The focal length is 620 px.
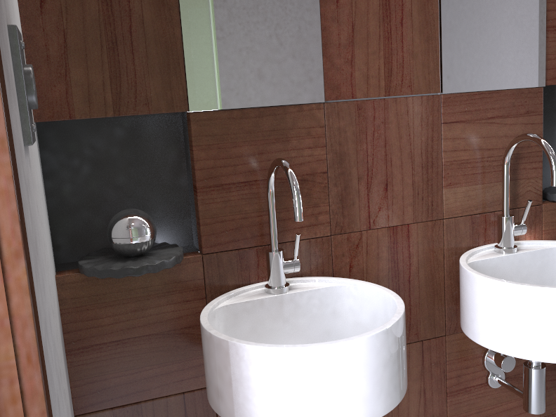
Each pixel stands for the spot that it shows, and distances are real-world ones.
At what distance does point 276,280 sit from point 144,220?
32cm

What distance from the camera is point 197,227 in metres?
1.42

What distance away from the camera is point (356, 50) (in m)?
1.45

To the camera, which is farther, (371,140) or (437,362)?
(437,362)

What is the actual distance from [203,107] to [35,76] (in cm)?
34

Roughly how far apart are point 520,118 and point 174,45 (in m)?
0.92

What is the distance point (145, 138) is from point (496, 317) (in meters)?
0.89

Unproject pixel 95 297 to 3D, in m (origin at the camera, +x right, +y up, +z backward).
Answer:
(-0.39, -0.19, -1.34)

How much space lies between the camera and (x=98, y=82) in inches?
50.3

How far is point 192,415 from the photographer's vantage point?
145 centimetres

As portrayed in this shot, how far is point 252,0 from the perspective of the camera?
53.1 inches

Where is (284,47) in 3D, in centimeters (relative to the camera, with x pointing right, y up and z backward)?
(1, 36, -139)

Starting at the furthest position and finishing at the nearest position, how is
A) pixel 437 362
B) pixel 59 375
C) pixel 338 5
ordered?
pixel 437 362, pixel 338 5, pixel 59 375

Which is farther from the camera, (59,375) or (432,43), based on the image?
(432,43)

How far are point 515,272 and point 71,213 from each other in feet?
3.62

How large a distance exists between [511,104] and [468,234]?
1.16 ft

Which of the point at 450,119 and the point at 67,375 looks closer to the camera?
the point at 67,375

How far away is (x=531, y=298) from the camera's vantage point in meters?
1.30

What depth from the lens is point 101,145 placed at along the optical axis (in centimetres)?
141

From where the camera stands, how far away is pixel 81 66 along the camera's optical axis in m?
1.26

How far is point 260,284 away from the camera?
4.73 feet

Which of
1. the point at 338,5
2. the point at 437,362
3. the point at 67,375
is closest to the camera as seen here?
the point at 67,375

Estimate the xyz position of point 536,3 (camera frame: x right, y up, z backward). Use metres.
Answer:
(0.66, 0.52, -1.58)
